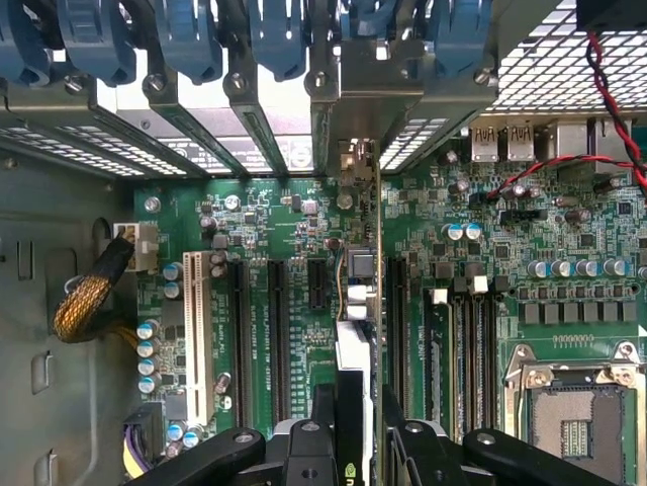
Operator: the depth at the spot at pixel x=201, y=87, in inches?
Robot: ~3.9 inches.
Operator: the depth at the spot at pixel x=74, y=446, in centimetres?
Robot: ~16.5 centimetres.
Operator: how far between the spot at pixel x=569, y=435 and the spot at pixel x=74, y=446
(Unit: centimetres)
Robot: ~24.1 centimetres.
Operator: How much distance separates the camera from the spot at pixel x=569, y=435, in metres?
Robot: ~0.210 metres.
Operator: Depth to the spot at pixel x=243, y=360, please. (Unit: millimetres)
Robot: ~208 millimetres.
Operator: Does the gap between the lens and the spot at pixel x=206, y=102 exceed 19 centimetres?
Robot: Nope.
